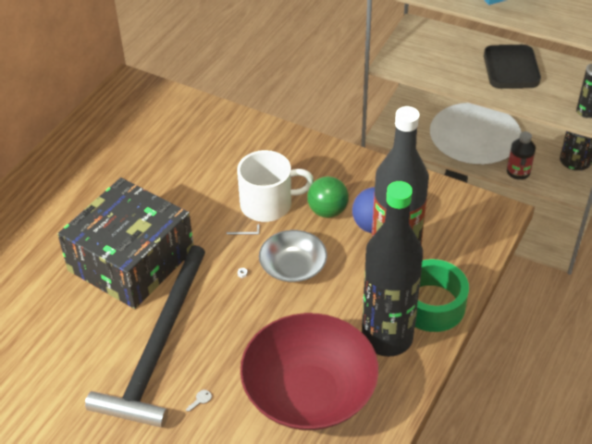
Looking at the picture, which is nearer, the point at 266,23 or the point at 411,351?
the point at 411,351

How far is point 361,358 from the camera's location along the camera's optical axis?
1405mm

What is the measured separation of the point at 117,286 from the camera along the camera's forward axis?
1.49 meters

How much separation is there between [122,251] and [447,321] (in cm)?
48.2

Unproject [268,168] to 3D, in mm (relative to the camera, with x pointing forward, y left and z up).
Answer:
(1650, 45, 87)

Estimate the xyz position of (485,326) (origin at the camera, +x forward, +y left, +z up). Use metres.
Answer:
(2.615, -0.491, -0.272)

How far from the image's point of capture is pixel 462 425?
2.42 m

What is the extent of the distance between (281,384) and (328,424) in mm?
125

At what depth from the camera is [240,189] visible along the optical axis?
1.61 metres

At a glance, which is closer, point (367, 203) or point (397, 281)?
point (397, 281)

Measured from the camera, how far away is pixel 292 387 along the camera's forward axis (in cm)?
140.5

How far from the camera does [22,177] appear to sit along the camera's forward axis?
170.4 centimetres

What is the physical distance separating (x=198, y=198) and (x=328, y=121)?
1.55 m

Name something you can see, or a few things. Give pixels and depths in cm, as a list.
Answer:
- bowl [309,371]: 142.3 cm

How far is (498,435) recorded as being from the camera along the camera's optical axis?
239.8cm

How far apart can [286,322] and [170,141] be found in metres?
0.48

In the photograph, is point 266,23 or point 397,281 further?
point 266,23

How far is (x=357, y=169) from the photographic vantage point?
1.70 m
